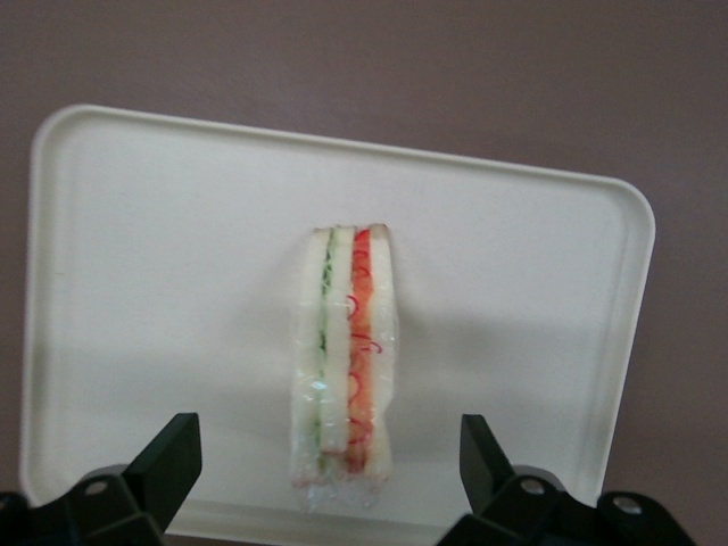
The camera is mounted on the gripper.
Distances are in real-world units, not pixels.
- dist pixel x=499, y=325 to pixel x=345, y=182: 5.3 inches
- Euclidean distance pixel x=473, y=160 to pixel x=123, y=287: 9.2 inches
- pixel x=691, y=319 distance from viewpoint: 11.5 inches
- range to pixel x=473, y=160: 10.7 inches
- pixel x=123, y=287 distance from viewpoint: 11.0 inches
- Euclidean pixel x=691, y=319–pixel x=429, y=193: 7.6 inches
- distance camera to pixel x=7, y=228: 10.7 inches
- measured depth of pixel x=499, y=325: 11.3 inches
